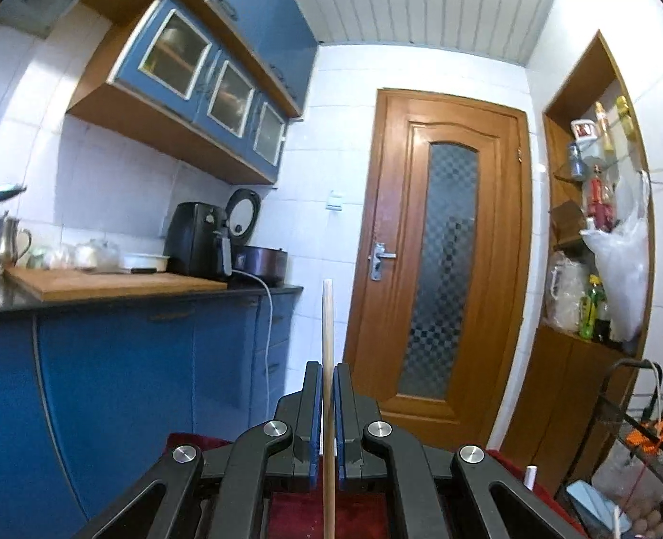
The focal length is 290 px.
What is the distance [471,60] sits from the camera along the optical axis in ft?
4.317

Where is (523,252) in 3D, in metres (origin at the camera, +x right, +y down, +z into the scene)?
(0.942, -0.104, 1.221)

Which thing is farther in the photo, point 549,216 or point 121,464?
point 549,216

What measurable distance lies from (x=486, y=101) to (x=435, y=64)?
37.9cm

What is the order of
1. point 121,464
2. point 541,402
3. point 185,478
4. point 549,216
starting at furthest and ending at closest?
1. point 549,216
2. point 541,402
3. point 121,464
4. point 185,478

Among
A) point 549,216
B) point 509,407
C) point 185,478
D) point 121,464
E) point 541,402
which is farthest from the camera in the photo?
point 509,407

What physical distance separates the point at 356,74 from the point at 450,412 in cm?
194.7

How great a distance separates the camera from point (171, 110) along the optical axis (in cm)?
73.3

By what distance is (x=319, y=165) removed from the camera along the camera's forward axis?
1497 millimetres

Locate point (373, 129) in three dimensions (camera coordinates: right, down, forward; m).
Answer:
(0.219, -0.743, 1.418)

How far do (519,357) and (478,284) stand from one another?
1.435 ft

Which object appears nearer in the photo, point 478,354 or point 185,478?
point 185,478

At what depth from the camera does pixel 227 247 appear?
3.415 ft

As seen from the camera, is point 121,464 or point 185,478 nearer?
point 185,478

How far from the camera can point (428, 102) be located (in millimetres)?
1356

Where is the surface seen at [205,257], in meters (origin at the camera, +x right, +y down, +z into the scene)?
(-0.463, -0.050, 1.013)

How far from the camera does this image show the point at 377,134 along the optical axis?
1.408 meters

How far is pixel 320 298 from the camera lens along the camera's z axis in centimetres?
146.9

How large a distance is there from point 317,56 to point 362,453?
6.735ft

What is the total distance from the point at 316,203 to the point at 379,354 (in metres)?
0.820

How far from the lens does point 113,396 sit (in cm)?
45.4

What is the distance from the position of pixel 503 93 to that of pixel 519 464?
1901 millimetres

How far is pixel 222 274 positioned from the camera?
1.031 m
